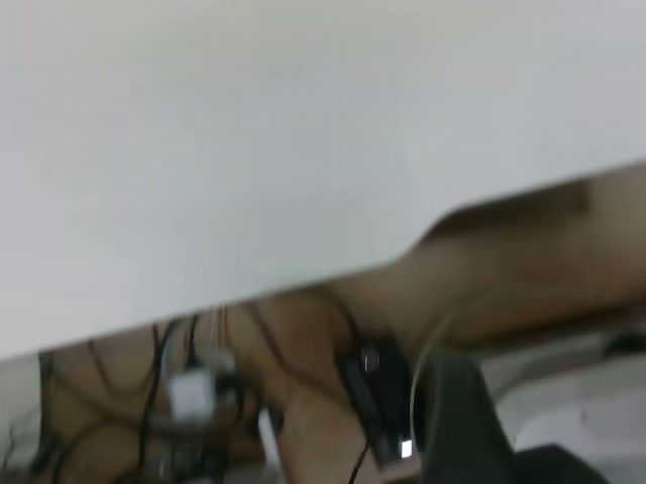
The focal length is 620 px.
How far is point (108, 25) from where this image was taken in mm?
424

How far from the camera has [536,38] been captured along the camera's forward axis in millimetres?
408

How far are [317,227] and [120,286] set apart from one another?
0.14 meters

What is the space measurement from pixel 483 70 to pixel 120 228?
268mm

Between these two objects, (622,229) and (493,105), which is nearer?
(493,105)

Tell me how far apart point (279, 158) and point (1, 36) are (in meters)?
0.21

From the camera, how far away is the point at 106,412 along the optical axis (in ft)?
3.27

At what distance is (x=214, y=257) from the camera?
1.396ft

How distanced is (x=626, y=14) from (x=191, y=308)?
0.35 metres

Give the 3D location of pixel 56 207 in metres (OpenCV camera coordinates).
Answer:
(-0.189, -0.029, 0.431)

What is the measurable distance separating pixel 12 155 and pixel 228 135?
0.15m

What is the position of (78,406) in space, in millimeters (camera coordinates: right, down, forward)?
(-401, 252, 996)

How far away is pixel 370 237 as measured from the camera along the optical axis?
41.9 centimetres

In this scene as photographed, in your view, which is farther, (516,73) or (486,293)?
(486,293)

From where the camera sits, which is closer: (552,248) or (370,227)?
(370,227)

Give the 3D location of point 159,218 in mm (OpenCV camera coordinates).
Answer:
(-117, -21, 427)

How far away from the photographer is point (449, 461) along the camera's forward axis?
3.31 inches

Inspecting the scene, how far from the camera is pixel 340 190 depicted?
1.376ft

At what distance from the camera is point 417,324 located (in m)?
0.97

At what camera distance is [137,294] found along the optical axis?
429 mm

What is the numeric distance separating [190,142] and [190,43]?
0.218ft
